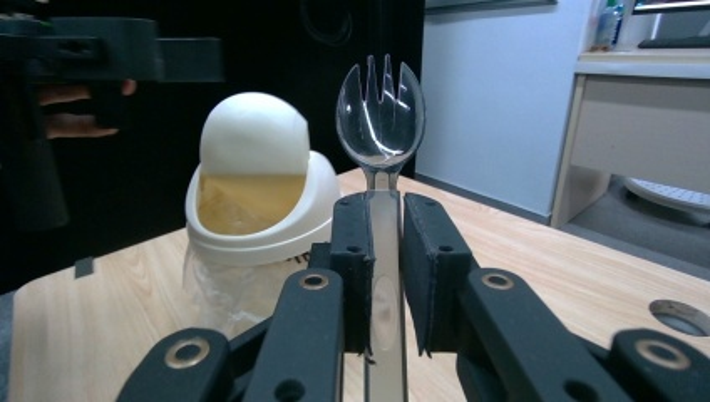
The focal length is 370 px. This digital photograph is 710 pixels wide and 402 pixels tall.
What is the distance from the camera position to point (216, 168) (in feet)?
0.958

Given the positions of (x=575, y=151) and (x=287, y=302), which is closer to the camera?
(x=287, y=302)

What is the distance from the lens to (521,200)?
163.2cm

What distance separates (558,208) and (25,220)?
1.669 m

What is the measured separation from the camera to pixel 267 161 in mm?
279

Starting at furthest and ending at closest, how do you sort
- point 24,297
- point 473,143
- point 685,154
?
point 473,143 → point 685,154 → point 24,297

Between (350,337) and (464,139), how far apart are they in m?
1.801

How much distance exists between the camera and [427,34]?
68.36 inches

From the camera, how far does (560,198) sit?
1500mm

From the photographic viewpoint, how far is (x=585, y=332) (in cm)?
33.9

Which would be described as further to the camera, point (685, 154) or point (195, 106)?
point (685, 154)

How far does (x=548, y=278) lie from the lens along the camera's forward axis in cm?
41.2

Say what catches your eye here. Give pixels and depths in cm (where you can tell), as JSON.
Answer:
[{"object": "white bin", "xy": [252, 196], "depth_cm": 31.6}, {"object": "clear spork", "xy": [379, 108]}]

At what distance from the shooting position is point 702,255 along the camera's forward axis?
134.0 centimetres

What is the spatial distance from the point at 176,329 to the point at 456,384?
284 millimetres

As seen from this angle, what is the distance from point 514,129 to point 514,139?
0.044 meters

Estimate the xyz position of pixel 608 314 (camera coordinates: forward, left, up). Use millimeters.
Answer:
(358, -252, -113)

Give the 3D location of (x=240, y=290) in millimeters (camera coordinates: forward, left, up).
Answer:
(275, 86, -68)
